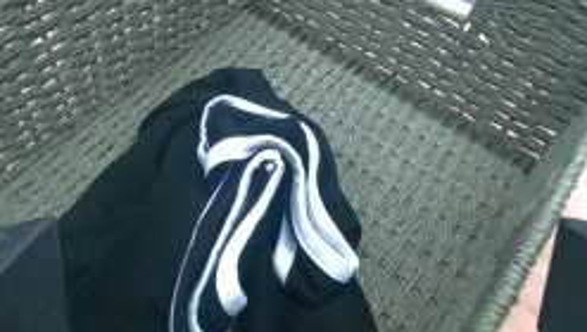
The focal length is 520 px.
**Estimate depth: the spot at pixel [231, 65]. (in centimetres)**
Depth: 38.0 centimetres.

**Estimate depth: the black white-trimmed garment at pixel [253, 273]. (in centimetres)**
Depth: 22.5 centimetres.

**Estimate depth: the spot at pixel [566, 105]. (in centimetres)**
Depth: 32.4 centimetres.

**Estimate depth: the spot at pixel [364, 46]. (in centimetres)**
Depth: 39.0 centimetres.

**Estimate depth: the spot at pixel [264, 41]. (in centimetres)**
Depth: 40.0 centimetres.

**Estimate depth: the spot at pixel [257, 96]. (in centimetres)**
Depth: 28.7 centimetres.

